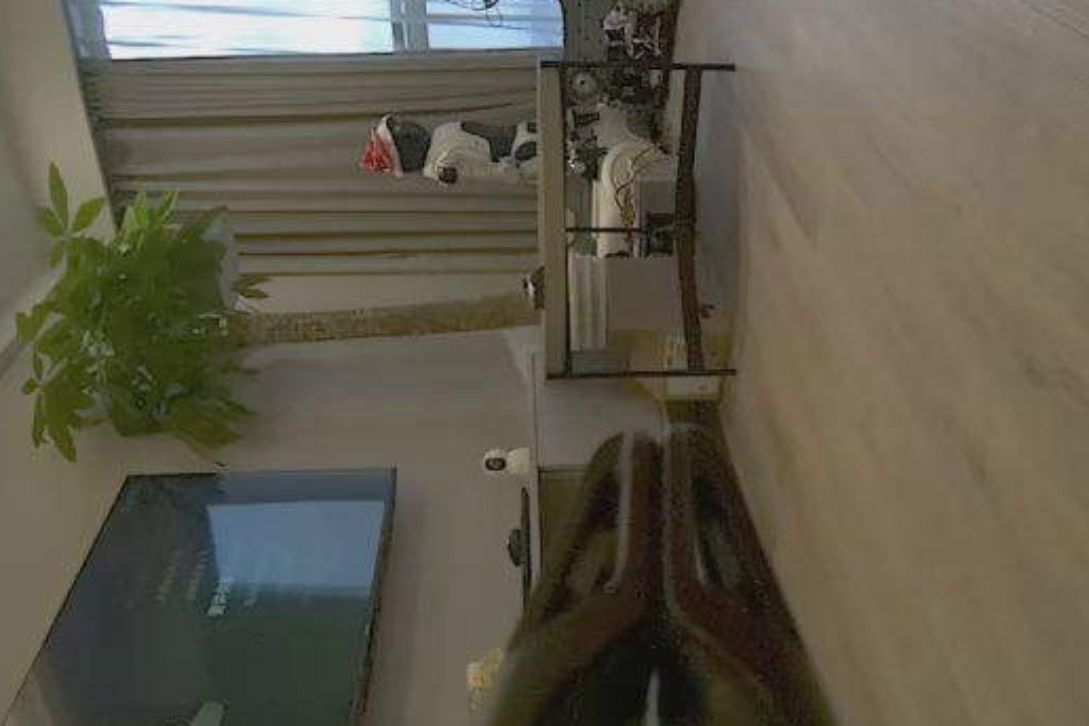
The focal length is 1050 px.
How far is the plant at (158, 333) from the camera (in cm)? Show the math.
True size ≈ 66.7 cm
Endpoints: (36, 305), (242, 353)
Size in the image = √((242 - 36)² + (353 - 305)²) = 212 px
Distance = focal length · true size / size in the image = 1050 · 66.7 / 212 = 330.4 cm
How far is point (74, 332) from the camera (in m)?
3.406
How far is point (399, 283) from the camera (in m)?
3.803
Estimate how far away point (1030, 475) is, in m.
1.055
